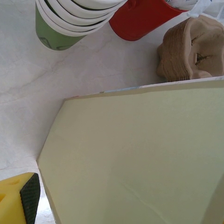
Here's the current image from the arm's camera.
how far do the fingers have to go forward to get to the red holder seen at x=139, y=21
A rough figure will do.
Looks like 25cm.
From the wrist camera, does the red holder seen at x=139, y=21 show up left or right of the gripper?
Going by the photo, right.
